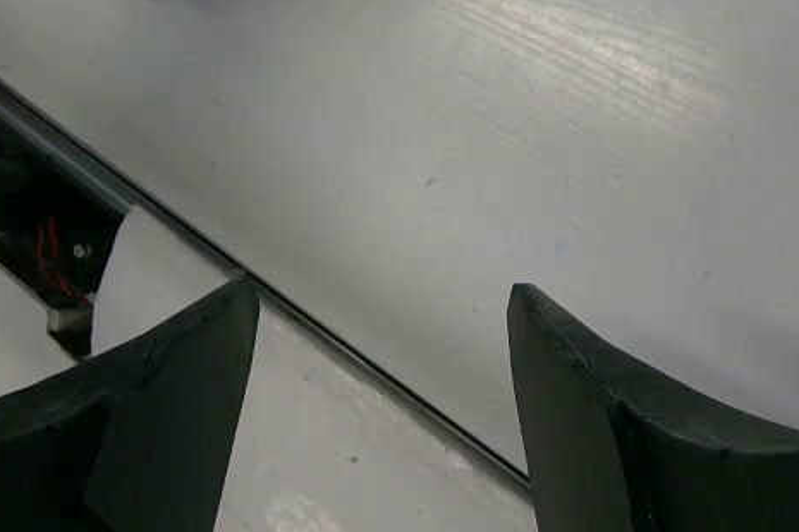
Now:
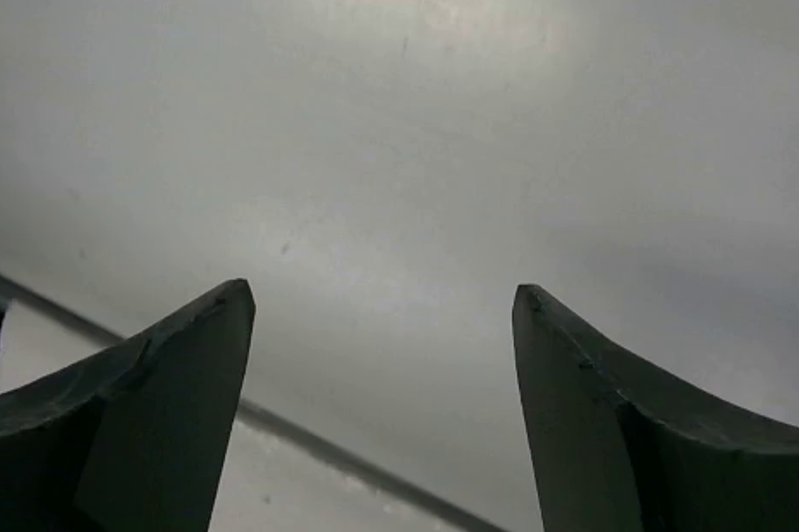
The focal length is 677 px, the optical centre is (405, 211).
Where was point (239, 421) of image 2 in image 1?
[337, 369]
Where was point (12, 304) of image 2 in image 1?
[134, 208]
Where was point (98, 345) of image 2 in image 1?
[209, 263]
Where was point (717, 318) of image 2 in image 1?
out of view
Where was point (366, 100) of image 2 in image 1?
[551, 21]
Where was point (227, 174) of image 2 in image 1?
[379, 92]
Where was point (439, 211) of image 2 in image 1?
[615, 155]
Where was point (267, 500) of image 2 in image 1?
[354, 461]
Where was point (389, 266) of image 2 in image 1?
[543, 213]
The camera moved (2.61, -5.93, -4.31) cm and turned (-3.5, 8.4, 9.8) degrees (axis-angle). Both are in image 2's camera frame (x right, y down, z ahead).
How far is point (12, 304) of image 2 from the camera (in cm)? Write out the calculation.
In image 1: (134, 208)
Lens distortion: small
Corrected for the turn = (134, 208) rotated by (3.5, -8.4, -9.8) degrees = (11, 224)
Shift in y = 224 - 304 = -80 px
Pixels from centre = 224 - 211 = 13 px
Depth = (focal length · move down - pixels from centre · move ahead) / shift = (677 · (-5.93) - 13 · (-4.31)) / (-80) = (-4014.61 - (-56.03)) / (-80) = -3958.58 / (-80) = 49.5 cm
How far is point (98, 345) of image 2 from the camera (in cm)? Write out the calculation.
In image 1: (209, 263)
Lens distortion: small
Corrected for the turn = (209, 263) rotated by (3.5, -8.4, -9.8) degrees = (106, 266)
Shift in y = 266 - 345 = -79 px
Pixels from centre = 266 - 211 = 55 px
Depth = (focal length · move down - pixels from centre · move ahead) / shift = (677 · (-5.93) - 55 · (-4.31)) / (-79) = (-4014.61 - (-237.05)) / (-79) = -3777.56 / (-79) = 47.8 cm
